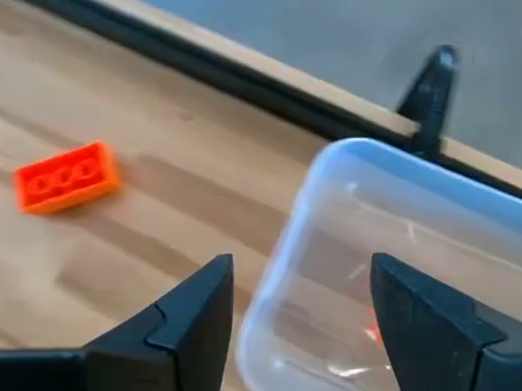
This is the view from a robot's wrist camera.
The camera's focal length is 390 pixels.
Pushing it toward the image centre, which direction does the orange block at (74, 177) go: left or right?
=> Right.
With the gripper at the image centre, which of its sides is more likely to bump the orange block at (74, 177), left or right?
=> Left.
